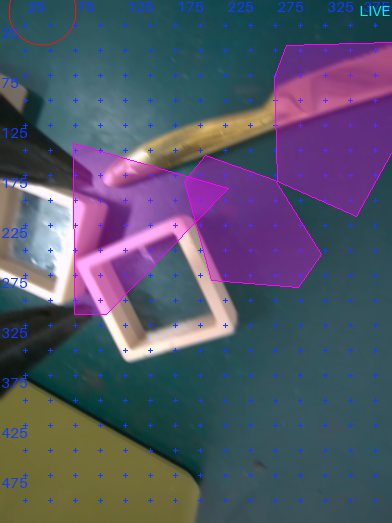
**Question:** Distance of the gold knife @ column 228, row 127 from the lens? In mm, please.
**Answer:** Approximately 111 millimeters.

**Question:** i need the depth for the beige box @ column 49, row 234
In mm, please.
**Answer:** About 155 millimeters.

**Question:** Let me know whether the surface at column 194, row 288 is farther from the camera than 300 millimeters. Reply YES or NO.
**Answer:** NO.

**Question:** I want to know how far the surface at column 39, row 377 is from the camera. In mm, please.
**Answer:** Somewhere near 187 millimeters.

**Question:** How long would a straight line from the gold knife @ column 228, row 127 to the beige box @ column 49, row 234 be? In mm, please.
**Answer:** I get 131 millimeters.

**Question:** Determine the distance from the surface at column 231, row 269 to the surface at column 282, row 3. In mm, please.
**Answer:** I get 136 millimeters.

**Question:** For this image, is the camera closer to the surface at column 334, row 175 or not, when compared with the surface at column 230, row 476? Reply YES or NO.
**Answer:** YES.

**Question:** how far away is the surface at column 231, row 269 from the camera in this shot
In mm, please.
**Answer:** Roughly 132 millimeters.

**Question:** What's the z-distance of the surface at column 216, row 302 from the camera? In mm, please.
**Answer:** 117 millimeters, roughly.

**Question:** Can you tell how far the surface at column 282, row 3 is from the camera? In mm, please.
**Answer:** About 98 millimeters from the camera.

